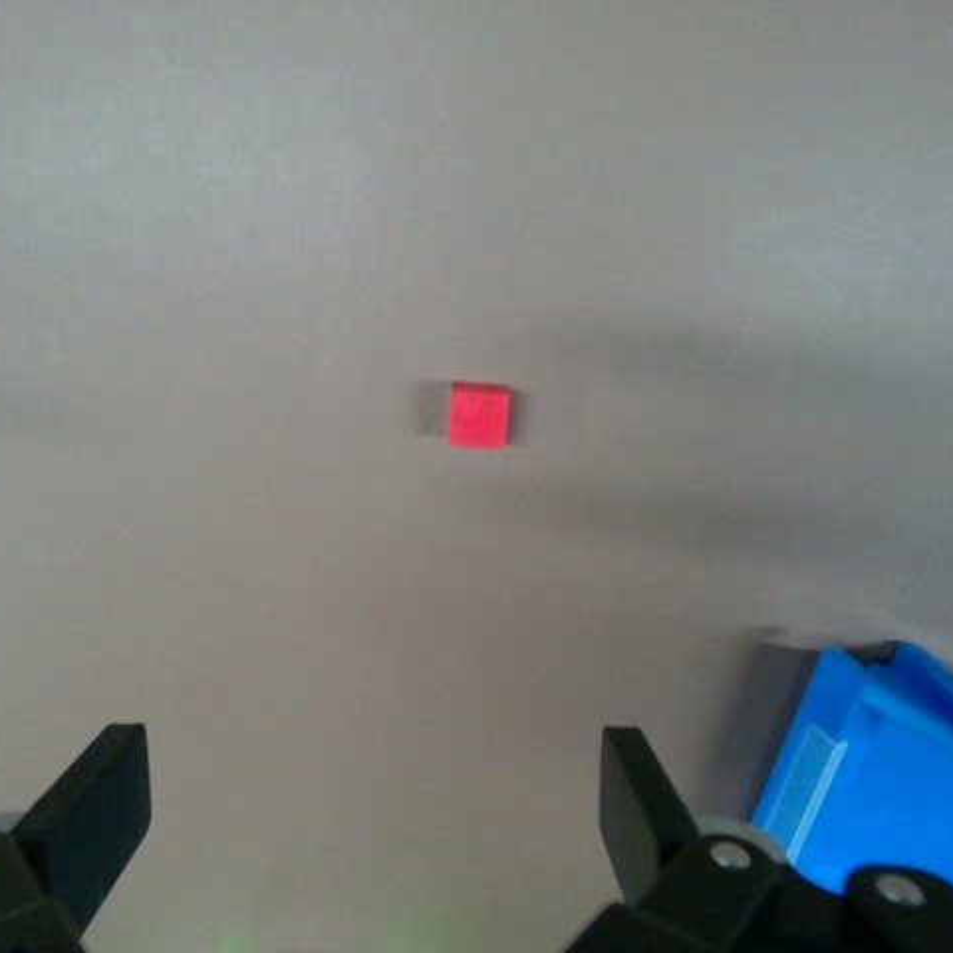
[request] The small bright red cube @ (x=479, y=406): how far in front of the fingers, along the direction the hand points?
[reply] approximately 31.2 cm
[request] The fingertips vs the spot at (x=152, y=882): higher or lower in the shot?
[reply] higher
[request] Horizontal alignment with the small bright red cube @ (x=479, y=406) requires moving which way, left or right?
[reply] right
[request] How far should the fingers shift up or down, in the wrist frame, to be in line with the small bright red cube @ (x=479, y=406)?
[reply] up by 8.3 cm
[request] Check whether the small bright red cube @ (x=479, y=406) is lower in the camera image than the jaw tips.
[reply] no
